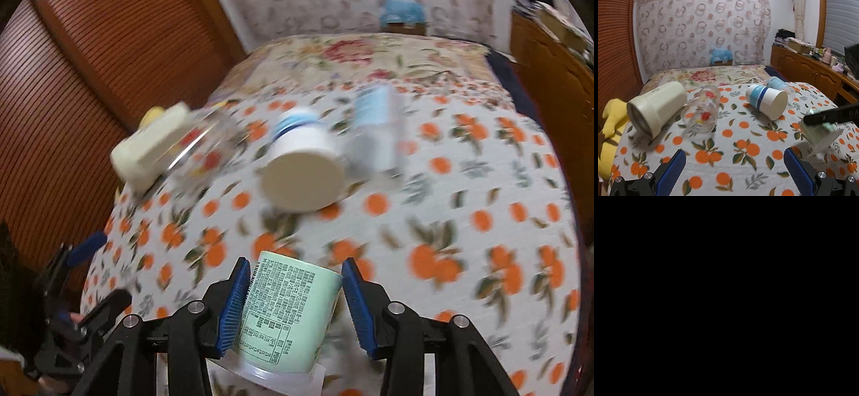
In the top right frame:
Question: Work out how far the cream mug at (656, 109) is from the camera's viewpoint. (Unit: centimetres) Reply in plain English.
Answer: Its depth is about 18.8 centimeters.

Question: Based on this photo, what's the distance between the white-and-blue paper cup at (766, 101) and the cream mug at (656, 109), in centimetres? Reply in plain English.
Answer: Straight line: 21.6 centimeters.

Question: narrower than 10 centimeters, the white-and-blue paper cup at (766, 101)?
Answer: Yes.

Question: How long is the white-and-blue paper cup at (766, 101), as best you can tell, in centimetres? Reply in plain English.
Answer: It's about 10.1 centimeters long.

